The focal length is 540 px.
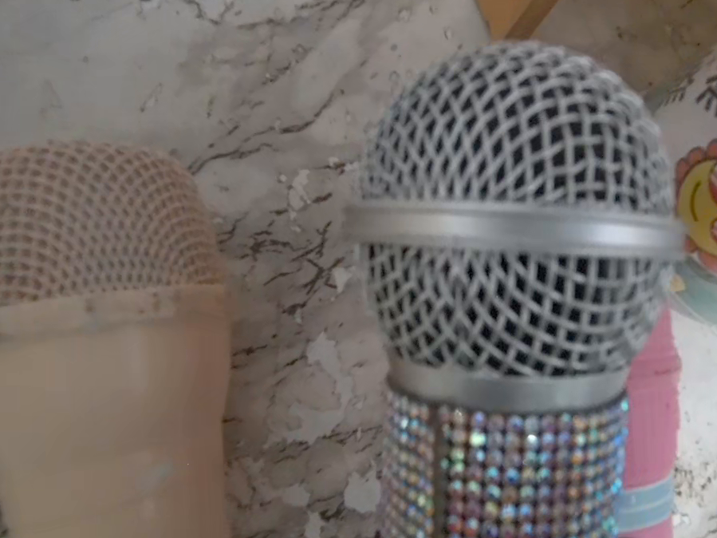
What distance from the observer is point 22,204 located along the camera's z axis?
0.109 metres

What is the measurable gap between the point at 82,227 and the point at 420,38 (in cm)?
10.5

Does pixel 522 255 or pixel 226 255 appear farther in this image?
pixel 226 255

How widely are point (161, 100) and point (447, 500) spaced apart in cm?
12.8

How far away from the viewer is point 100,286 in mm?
107

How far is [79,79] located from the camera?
157 mm

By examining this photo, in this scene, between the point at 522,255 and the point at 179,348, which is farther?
the point at 179,348

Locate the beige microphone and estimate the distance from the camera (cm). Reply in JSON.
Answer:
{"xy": [104, 405], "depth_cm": 10.6}

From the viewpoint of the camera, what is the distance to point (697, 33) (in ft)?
0.550

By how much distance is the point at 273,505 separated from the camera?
14.4 cm

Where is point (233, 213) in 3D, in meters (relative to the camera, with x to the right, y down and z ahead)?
(-0.031, -0.014, 0.154)

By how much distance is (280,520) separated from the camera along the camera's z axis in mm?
144

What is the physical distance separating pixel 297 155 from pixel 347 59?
0.103ft

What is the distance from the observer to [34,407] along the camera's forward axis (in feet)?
0.337

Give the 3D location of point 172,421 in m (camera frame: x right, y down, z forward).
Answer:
(-0.033, 0.027, 0.113)

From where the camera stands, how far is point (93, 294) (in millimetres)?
105

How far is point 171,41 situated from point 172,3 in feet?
0.035

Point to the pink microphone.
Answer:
(651,438)

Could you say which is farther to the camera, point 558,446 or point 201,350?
point 201,350
